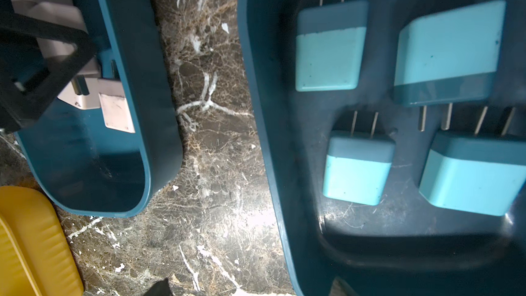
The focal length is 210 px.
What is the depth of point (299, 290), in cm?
15.2
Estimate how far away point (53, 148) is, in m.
0.232
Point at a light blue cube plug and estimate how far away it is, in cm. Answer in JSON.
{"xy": [331, 26], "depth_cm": 12.8}
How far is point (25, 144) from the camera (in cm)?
20.9
